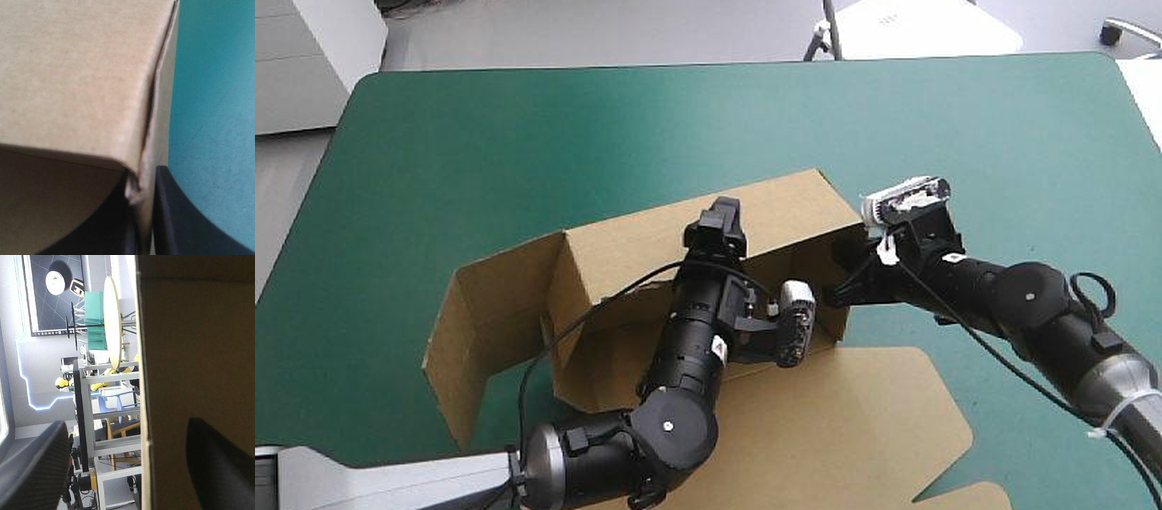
(1) I need to know which is nearer the camera, the point at 210,227 or the point at 243,26. Reply in plain English.
Solution: Of the point at 210,227 and the point at 243,26, the one in front from the camera's view is the point at 210,227.
(2) Is the teal-green tabletop near 240,106 more remote from the camera than the point at 250,197? Answer yes or no.
Solution: yes
(3) How do the point at 40,234 and the point at 202,72 compare, which is closer to the camera? Reply in plain English.
Solution: Between the point at 40,234 and the point at 202,72, the one closer to the camera is the point at 40,234.
(4) The teal-green tabletop near 240,106 to the point at 243,26, how far? A rough figure will do. Reply in plain English.
Solution: The direct distance between the teal-green tabletop near 240,106 and the point at 243,26 works out to 5 inches.
(5) How far off is the point at 174,171 from whoever took this picture? A rough figure will do. Reply in plain English.
Solution: The camera is separated from the point at 174,171 by 10 inches.
(6) Between the point at 174,171 and the point at 222,213, what's the distance? A rough figure will do. Reply in plain English.
Solution: The segment joining the point at 174,171 and the point at 222,213 has a length of 2 inches.
(7) How far is the point at 222,213 from where the picture was taken? A rough figure will do. Reply in plain English.
Solution: The range from the camera to the point at 222,213 is 9 inches.
